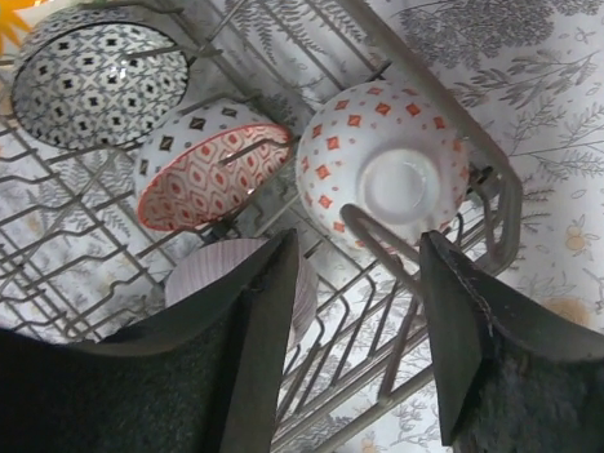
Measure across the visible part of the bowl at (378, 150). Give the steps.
Real size ~ 10.5 cm
Edge pixels: (319, 110), (439, 229)
Apparent size = sqrt((439 - 319)**2 + (229 - 110)**2) = 169 px
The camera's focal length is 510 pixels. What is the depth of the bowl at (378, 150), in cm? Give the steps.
Depth = focal length * real size / apparent size = 510 * 10.5 / 169 = 31.7 cm
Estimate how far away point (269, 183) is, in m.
0.424
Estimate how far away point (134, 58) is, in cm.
34.2
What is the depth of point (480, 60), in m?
0.376
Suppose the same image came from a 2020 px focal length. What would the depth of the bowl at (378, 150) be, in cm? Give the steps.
Depth = focal length * real size / apparent size = 2020 * 10.5 / 169 = 125.5 cm
